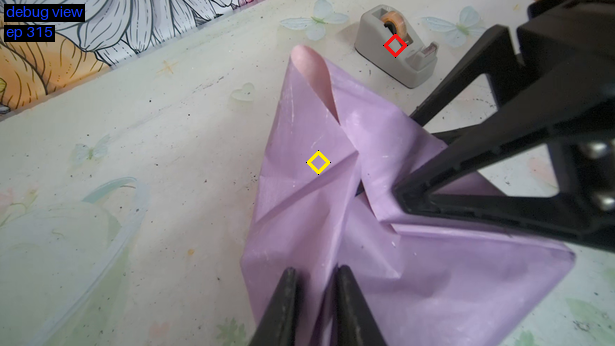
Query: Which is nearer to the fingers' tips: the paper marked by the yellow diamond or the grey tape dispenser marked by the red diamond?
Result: Should be the paper.
